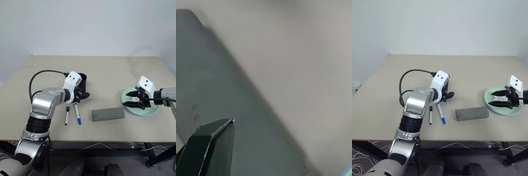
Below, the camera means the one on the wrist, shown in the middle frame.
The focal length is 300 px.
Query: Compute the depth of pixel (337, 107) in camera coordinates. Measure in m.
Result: Roughly 0.222 m from the viewpoint.
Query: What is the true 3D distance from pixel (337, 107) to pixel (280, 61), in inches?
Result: roughly 2.2 in
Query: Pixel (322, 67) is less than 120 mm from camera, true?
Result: No
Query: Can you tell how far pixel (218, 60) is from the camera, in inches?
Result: 8.9 in from the camera.
